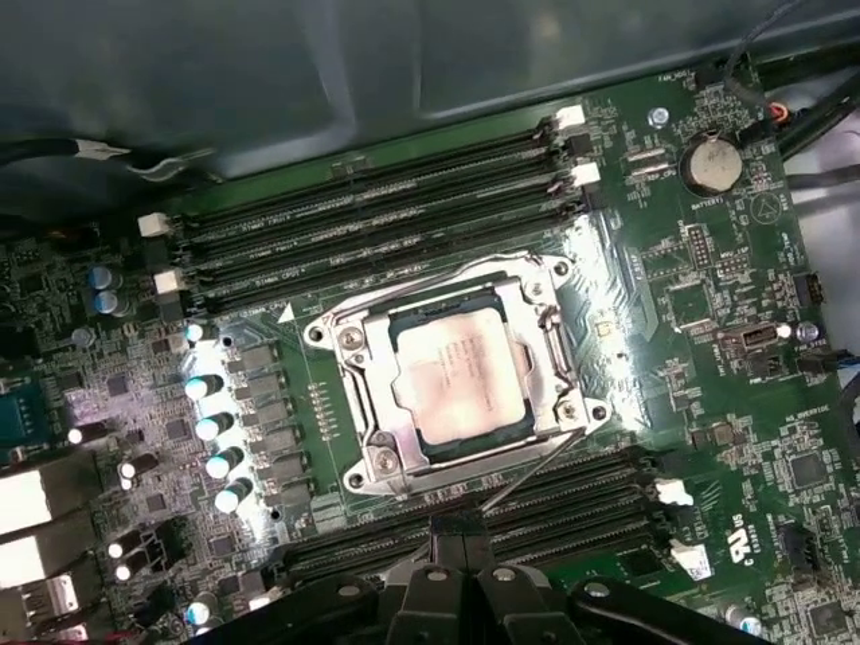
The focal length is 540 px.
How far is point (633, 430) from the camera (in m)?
0.202
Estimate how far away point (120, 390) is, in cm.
19.3
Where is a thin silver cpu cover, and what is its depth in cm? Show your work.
Pixel: (458, 370)
Edge pixels: (350, 403), (566, 343)
Size in pixels = sqrt((566 - 350)**2 + (403 - 343)**2) = 224 px
Actual size ~ 8.2 cm
Depth = focal length * actual size / size in pixels = 540 * 8.2 / 224 = 19.8 cm
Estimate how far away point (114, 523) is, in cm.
19.3
